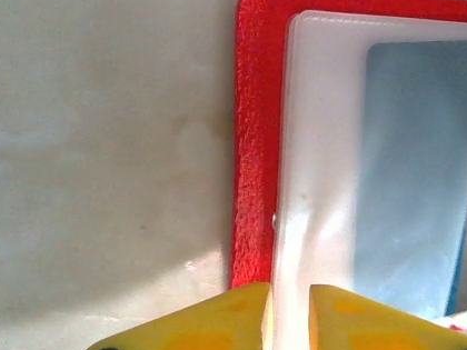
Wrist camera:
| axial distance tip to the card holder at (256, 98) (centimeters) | 2 |
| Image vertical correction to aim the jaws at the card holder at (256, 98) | up |
